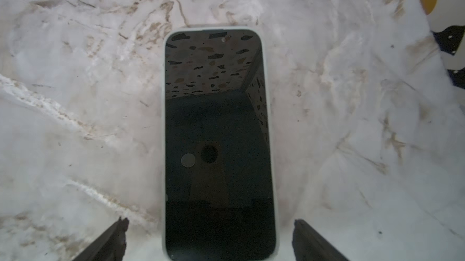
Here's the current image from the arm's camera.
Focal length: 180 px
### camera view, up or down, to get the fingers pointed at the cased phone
up

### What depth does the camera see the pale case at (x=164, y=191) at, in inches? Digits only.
4.6

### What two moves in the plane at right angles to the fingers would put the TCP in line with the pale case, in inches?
1.1 to the left and 0.1 up

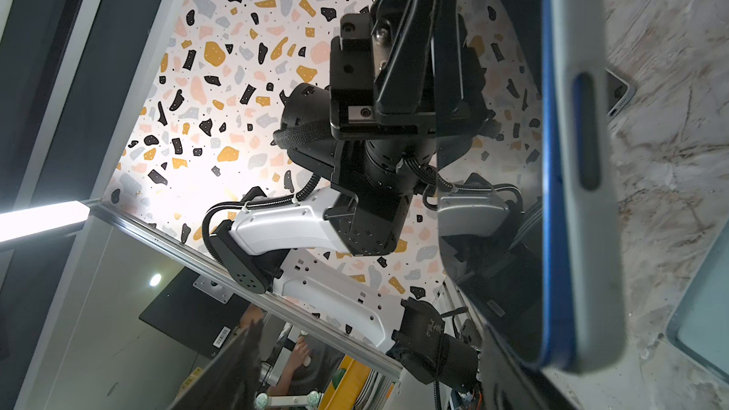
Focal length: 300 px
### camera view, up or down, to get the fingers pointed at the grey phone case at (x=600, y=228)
up

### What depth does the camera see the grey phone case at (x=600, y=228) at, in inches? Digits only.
2.3

